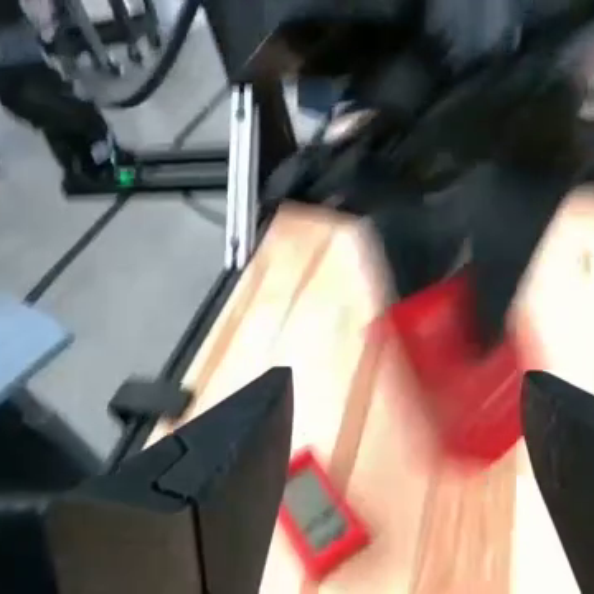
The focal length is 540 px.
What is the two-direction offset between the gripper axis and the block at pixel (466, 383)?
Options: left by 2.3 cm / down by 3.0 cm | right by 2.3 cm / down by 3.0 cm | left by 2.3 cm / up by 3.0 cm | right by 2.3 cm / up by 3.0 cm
right by 2.3 cm / down by 3.0 cm

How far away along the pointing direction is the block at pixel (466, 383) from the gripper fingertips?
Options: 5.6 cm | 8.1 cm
5.6 cm

